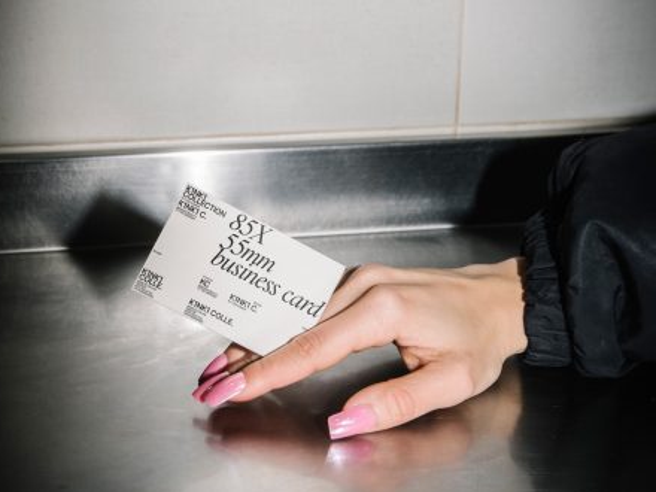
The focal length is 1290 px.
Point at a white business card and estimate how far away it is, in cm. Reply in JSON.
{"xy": [236, 275], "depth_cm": 58.9}
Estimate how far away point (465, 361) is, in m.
0.606
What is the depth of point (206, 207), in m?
0.598
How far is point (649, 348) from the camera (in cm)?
61.5
